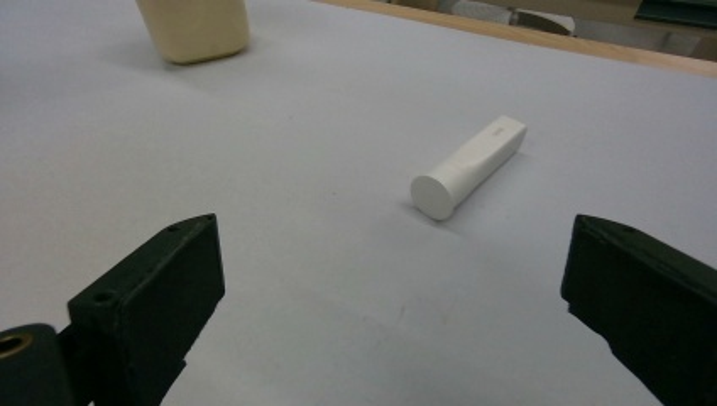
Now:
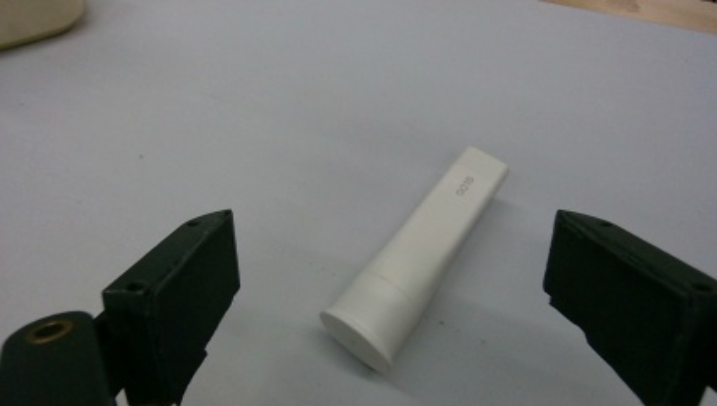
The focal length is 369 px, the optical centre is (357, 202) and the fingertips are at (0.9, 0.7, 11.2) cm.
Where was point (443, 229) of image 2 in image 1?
[485, 149]
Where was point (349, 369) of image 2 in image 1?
[424, 222]
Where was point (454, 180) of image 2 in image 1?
[491, 129]
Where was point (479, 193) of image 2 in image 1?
[507, 136]
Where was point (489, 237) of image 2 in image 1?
[514, 171]
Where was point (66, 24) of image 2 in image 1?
[239, 48]
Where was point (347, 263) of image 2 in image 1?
[425, 165]
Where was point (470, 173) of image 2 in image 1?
[501, 126]
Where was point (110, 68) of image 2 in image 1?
[267, 73]
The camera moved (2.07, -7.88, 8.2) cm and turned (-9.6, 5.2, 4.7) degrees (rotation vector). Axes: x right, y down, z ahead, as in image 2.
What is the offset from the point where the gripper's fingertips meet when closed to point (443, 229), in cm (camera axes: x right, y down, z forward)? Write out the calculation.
Match in image 1: (485, 149)
Lens distortion: small
Corrected for the turn = (485, 149) rotated by (9.6, -5.2, -4.7) degrees = (446, 77)
Shift in y = 77 - 229 = -152 px
Pixels from centre = 77 - 202 = -125 px
Depth = (focal length × move down - pixels from centre × move ahead) / shift = (369 × (-7.88) - (-125) × 8.2) / (-152) = (-2907.72 - (-1025)) / (-152) = -1882.72 / (-152) = 12.4 cm
Right of the camera = (x - centre x) × depth / focal length = (443 - 357) × 12.4 / 369 = 2.9 cm
Down from the camera = (y - centre y) × depth / focal length = (229 - 202) × 12.4 / 369 = 0.9 cm
From the fingertips = (right, down, depth) - fingertips = (2.9, 0.9, 12.4) - (0.9, 0.7, 11.2) = (2.0, 0.2, 1.2) cm
Is that point where the fingertips would close? maybe
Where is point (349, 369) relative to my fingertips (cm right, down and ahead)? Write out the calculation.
Match in image 1: (424, 222)
Lens distortion: small
Corrected for the turn = (424, 222) rotated by (9.6, -5.2, -4.7) degrees = (389, 156)
Shift in y = 156 - 369 = -213 px
Pixels from centre = 156 - 202 = -46 px
Depth = (focal length × move down - pixels from centre × move ahead) / shift = (369 × (-7.88) - (-46) × 8.2) / (-213) = (-2907.72 - (-377.2)) / (-213) = -2530.52 / (-213) = 11.9 cm
Right of the camera = (x - centre x) × depth / focal length = (349 - 357) × 11.9 / 369 = -0.3 cm
Down from the camera = (y - centre y) × depth / focal length = (369 - 202) × 11.9 / 369 = 5.4 cm
From the fingertips = (right, down, depth) - fingertips = (-0.3, 5.4, 11.9) - (0.9, 0.7, 11.2) = (-1.2, 4.7, 0.7) cm
Is that point where the fingertips would close? no
